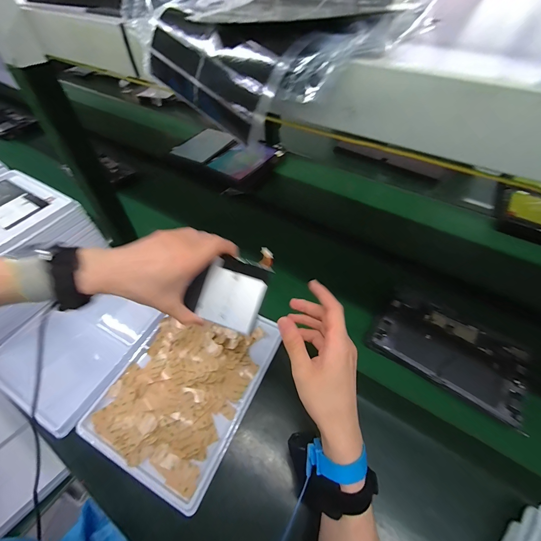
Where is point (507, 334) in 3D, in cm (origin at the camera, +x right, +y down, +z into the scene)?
(48.7, 13.2, 55.0)

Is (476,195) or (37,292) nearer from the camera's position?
(37,292)

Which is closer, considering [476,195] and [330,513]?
[330,513]

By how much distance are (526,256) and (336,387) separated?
809 millimetres

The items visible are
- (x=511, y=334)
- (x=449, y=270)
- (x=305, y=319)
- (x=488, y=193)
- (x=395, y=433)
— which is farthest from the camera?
(x=488, y=193)

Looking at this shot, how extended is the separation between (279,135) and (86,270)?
0.966 meters

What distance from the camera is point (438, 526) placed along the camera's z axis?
0.374 meters

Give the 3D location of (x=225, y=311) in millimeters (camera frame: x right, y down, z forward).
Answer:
(-59, 54, 351)

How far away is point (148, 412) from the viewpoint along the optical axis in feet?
1.516

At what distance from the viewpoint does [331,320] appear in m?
0.303

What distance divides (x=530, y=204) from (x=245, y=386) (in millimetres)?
956

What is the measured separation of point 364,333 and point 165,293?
0.423 m

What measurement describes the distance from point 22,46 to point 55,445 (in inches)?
23.87

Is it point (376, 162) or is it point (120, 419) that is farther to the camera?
point (376, 162)

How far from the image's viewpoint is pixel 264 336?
1.781ft

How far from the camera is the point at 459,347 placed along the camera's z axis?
0.526 metres

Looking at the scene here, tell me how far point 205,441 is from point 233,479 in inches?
2.83

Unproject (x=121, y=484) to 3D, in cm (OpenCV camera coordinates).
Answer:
(-24.0, 34.5, 43.2)

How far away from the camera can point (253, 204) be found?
854 mm

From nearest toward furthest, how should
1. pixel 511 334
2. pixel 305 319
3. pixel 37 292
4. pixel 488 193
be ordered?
pixel 37 292 < pixel 305 319 < pixel 511 334 < pixel 488 193

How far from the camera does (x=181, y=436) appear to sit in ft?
1.443

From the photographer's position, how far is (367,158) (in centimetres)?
102.6

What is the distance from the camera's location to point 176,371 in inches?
19.22
